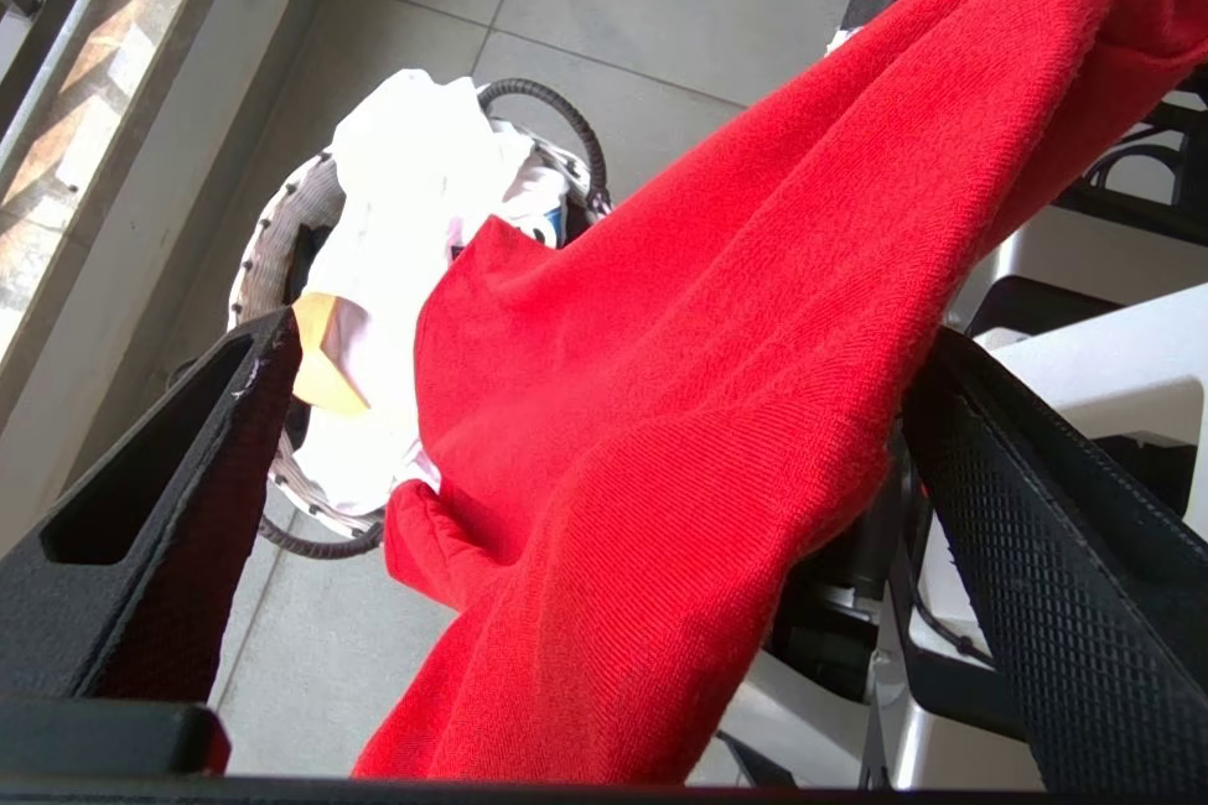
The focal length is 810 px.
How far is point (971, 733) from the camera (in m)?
0.438
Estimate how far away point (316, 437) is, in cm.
70.3
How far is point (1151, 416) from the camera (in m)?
0.350
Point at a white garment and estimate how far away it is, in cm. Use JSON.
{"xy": [430, 165], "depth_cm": 69.3}
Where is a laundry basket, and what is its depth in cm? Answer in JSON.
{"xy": [304, 208], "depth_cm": 72.8}
